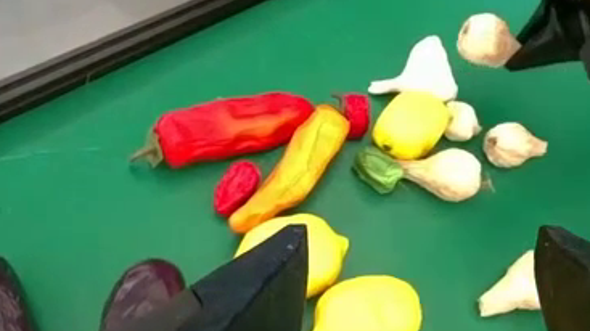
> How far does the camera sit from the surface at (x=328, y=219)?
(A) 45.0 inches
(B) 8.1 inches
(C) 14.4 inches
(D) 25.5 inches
(C) 14.4 inches
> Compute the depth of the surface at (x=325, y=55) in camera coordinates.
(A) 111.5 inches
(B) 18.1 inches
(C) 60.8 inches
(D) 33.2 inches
(B) 18.1 inches
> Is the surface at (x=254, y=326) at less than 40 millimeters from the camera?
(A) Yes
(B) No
(B) No
